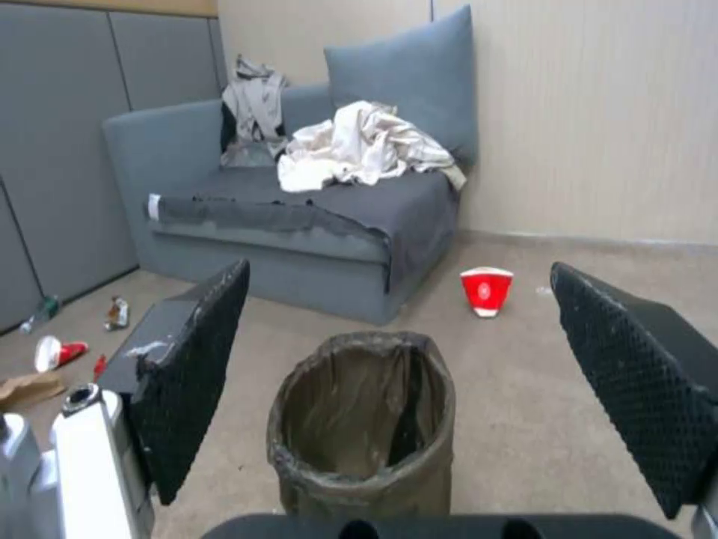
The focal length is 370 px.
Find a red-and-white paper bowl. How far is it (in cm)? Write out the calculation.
Location: (486, 290)
Edge pixels: (464, 292), (509, 292)
Size in pixels = 509 - 464 = 45 px
True size ~ 13.2 cm
Depth = focal length * true size / size in pixels = 370 * 13.2 / 45 = 108.5 cm
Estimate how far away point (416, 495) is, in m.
0.402
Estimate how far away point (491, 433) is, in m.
0.783
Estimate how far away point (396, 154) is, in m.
1.400
